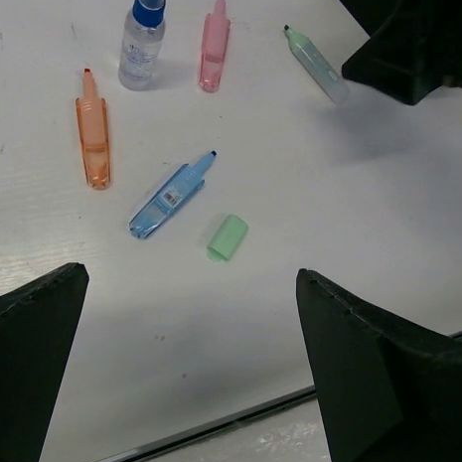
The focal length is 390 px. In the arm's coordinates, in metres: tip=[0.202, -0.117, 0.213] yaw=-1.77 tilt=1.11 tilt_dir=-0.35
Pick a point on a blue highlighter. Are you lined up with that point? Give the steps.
Blue highlighter: at (170, 197)
Going straight down, the gripper lands at: (129, 294)
Offset right in the image ≈ 0.030 m
Offset up in the image ≈ 0.087 m
Image right, in the arm's axes = (cos(yaw), sin(yaw)) = (cos(-1.77), sin(-1.77)) = (-0.198, -0.980)
Image up, in the arm's axes = (-sin(yaw), cos(yaw)) = (0.980, -0.198)
Move = offset right × image right + offset up × image up = 0.030 × (-0.198, -0.980) + 0.087 × (0.980, -0.198) = (0.079, -0.047) m
New position = tip + move = (0.202, -0.117) + (0.079, -0.047) = (0.281, -0.164) m
Distance to move = √(0.079² + (-0.047)²) = 0.092 m
Lined up (within 0.02 m)? 0.092 ≥ 0.02, so no
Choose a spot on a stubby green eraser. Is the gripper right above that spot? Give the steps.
Stubby green eraser: at (227, 238)
Going straight down, the gripper lands at: (129, 294)
Offset right in the image ≈ 0.085 m
Offset up in the image ≈ 0.052 m
Image right, in the arm's axes = (cos(yaw), sin(yaw)) = (cos(-1.77), sin(-1.77)) = (-0.198, -0.980)
Image up, in the arm's axes = (-sin(yaw), cos(yaw)) = (0.980, -0.198)
Move = offset right × image right + offset up × image up = 0.085 × (-0.198, -0.980) + 0.052 × (0.980, -0.198) = (0.034, -0.094) m
New position = tip + move = (0.202, -0.117) + (0.034, -0.094) = (0.236, -0.211) m
Distance to move = √(0.034² + (-0.094)²) = 0.100 m
Lined up (within 0.02 m)? 0.100 ≥ 0.02, so no
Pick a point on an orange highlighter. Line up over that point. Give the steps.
Orange highlighter: at (93, 138)
Going straight down, the gripper lands at: (129, 294)
Offset right in the image ≈ -0.039 m
Offset up in the image ≈ 0.134 m
Image right, in the arm's axes = (cos(yaw), sin(yaw)) = (cos(-1.77), sin(-1.77)) = (-0.198, -0.980)
Image up, in the arm's axes = (-sin(yaw), cos(yaw)) = (0.980, -0.198)
Move = offset right × image right + offset up × image up = -0.039 × (-0.198, -0.980) + 0.134 × (0.980, -0.198) = (0.139, 0.012) m
New position = tip + move = (0.202, -0.117) + (0.139, 0.012) = (0.341, -0.105) m
Distance to move = √(0.139² + 0.012²) = 0.140 m
Lined up to begin with (within 0.02 m)? 0.140 ≥ 0.02, so no
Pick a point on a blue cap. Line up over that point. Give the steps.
Blue cap: at (149, 11)
Going straight down, the gripper lands at: (129, 294)
Offset right in the image ≈ -0.008 m (measured in the arm's xy plane; from this camera angle, the point appears right of the landing spot)
Offset up in the image ≈ 0.195 m
Image right, in the arm's axes = (cos(yaw), sin(yaw)) = (cos(-1.77), sin(-1.77)) = (-0.198, -0.980)
Image up, in the arm's axes = (-sin(yaw), cos(yaw)) = (0.980, -0.198)
Move = offset right × image right + offset up × image up = -0.008 × (-0.198, -0.980) + 0.195 × (0.980, -0.198) = (0.193, -0.031) m
New position = tip + move = (0.202, -0.117) + (0.193, -0.031) = (0.395, -0.148) m
Distance to move = √(0.193² + (-0.031)²) = 0.195 m
Lined up to begin with (within 0.02 m)? 0.195 ≥ 0.02, so no
